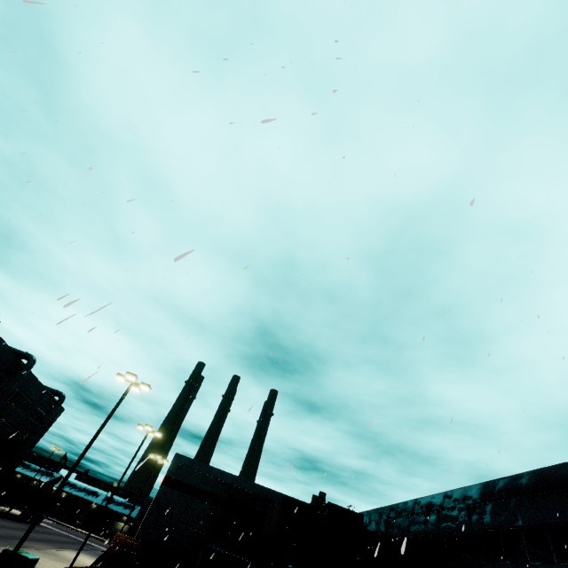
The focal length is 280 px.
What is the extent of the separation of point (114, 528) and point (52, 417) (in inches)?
2024

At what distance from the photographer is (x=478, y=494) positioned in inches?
711

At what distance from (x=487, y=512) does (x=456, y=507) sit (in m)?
2.65

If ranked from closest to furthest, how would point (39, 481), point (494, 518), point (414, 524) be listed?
point (494, 518) → point (414, 524) → point (39, 481)

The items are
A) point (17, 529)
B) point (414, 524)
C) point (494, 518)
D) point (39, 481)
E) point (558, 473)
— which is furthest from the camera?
point (39, 481)

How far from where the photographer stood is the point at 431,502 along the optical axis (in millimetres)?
21672

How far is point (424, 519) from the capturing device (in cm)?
2205

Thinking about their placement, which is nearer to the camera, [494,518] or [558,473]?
[558,473]

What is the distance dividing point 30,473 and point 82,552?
63.3 metres

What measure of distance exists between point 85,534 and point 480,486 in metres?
83.5

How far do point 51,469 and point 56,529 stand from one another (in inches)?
1551

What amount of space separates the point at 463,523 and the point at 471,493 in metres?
1.92

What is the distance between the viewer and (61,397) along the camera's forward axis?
165 feet

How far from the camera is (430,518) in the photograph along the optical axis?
21.5m

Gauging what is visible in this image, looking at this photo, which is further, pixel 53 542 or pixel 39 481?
pixel 39 481

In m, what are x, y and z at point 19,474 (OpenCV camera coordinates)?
(-71.88, 51.82, 77.31)

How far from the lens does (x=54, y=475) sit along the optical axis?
77875 millimetres

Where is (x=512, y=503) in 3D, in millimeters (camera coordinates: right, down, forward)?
(12938, 12435, 16078)

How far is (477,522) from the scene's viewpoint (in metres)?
17.8

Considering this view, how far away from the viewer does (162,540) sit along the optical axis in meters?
30.1

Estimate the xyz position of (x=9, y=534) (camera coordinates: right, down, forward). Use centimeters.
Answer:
(-2675, 2442, 2766)

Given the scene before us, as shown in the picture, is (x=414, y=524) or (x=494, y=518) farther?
(x=414, y=524)

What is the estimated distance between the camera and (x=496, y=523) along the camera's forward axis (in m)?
16.5
